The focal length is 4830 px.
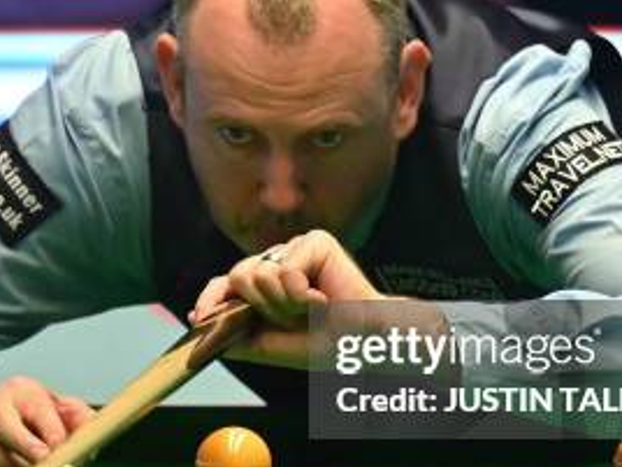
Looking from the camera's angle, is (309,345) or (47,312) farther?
(47,312)

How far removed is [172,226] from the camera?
6497 millimetres

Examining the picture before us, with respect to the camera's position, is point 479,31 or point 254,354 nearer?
point 254,354

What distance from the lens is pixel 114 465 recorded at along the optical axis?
19.5ft

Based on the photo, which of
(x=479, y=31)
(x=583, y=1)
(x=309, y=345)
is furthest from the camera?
(x=583, y=1)

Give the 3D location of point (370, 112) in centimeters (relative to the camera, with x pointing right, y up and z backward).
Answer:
(7, 15, -592)

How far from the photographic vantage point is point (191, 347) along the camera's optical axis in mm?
5401

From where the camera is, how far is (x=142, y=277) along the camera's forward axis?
678cm

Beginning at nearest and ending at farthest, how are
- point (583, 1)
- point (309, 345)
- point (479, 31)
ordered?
1. point (309, 345)
2. point (479, 31)
3. point (583, 1)

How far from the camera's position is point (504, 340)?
5747 millimetres

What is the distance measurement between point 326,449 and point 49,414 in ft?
2.08

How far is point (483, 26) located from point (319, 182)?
2.21ft

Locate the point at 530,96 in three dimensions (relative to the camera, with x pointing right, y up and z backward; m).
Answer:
(0.28, 0.17, -6.13)

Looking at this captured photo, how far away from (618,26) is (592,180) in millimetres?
6242

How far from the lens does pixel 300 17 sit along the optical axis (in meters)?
5.85

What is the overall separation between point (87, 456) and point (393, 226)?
52.7 inches

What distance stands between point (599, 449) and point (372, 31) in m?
0.59

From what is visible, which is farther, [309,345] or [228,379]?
[228,379]

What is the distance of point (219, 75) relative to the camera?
584 cm

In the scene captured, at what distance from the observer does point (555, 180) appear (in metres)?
5.88

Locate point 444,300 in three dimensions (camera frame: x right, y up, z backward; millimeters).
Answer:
(178, -90, -6441)

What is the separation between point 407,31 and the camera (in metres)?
6.19

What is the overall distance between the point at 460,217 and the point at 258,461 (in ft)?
3.69
